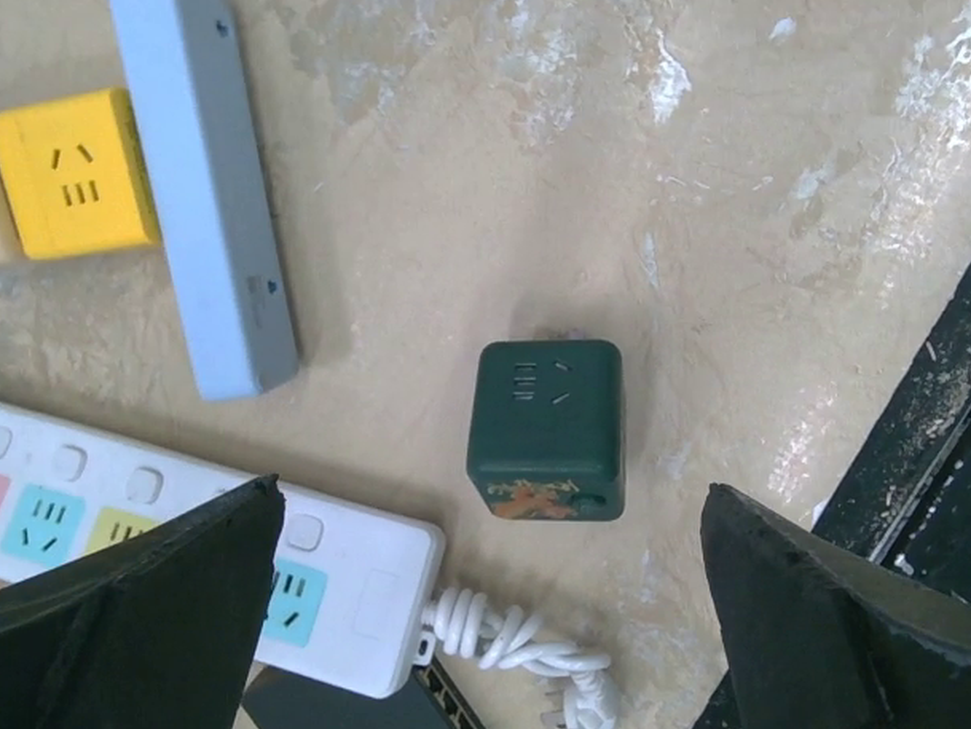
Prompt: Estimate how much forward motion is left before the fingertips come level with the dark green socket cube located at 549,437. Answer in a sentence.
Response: Along the gripper's pointing direction, the dark green socket cube located at 549,437 lies ahead of the fingertips by 0.069 meters.

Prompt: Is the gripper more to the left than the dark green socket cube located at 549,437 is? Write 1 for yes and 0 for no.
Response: 1

